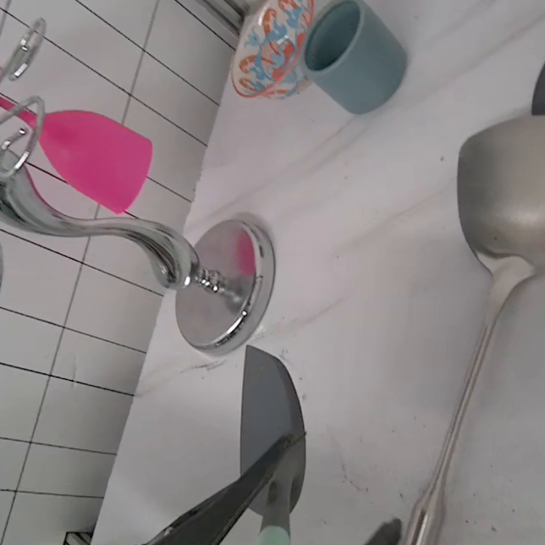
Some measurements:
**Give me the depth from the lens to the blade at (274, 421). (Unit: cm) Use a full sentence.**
Looking through the camera, the blade at (274, 421) is about 23.1 cm away.

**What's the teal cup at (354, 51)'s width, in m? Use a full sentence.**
The teal cup at (354, 51) measures 0.100 m across.

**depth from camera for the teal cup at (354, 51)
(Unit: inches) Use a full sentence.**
From the lens, the teal cup at (354, 51) is about 19.6 in away.

